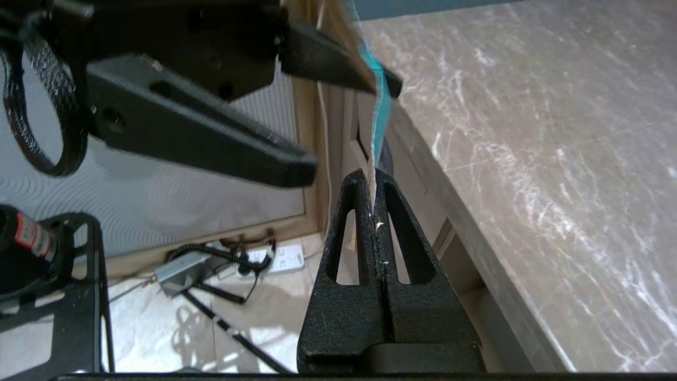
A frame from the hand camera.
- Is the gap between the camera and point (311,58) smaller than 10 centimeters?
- No
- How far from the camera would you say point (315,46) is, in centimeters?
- 17.5 centimeters
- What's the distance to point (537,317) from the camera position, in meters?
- 0.245 meters
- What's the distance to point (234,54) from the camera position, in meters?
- 0.164 meters
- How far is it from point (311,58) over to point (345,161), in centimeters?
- 70.1 centimeters
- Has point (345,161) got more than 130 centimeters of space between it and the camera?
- No
